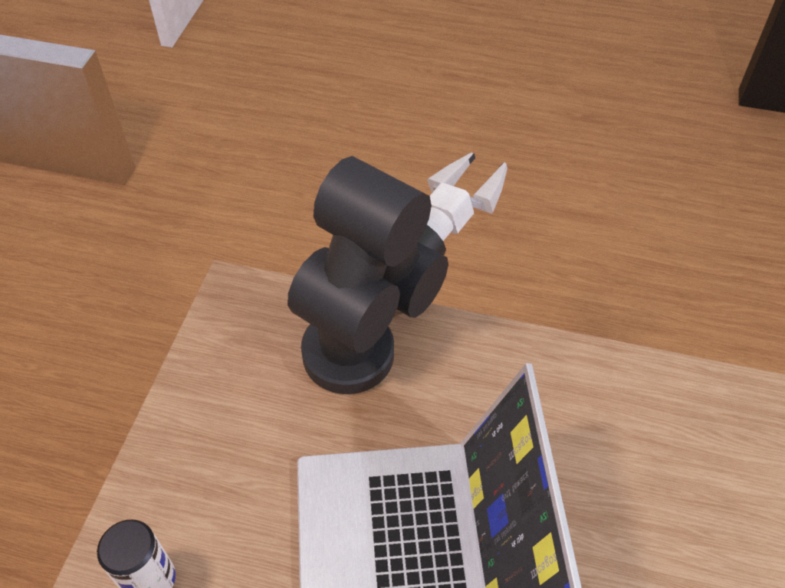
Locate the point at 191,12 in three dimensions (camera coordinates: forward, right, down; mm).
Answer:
(2768, -667, -934)

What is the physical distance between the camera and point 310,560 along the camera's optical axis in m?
1.059

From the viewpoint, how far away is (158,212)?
2.258 meters

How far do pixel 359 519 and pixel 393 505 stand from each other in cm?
4.8

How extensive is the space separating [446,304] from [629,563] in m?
1.067

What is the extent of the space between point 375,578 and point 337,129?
1647 millimetres

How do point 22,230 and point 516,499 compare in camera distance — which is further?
point 22,230

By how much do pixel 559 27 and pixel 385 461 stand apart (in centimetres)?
203.4

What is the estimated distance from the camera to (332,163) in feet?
7.776

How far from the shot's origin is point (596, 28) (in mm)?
2746

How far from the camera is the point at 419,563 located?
1057 mm

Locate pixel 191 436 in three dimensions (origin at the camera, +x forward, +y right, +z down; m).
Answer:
(1.177, -0.284, 0.202)

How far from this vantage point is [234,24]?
108.75 inches

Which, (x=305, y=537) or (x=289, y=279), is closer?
(x=305, y=537)

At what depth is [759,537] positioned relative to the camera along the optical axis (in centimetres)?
108.8

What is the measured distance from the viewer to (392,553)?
1.064 metres

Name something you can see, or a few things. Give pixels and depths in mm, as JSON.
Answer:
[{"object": "can", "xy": [135, 556], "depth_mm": 951}]

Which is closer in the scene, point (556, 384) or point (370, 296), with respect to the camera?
point (370, 296)
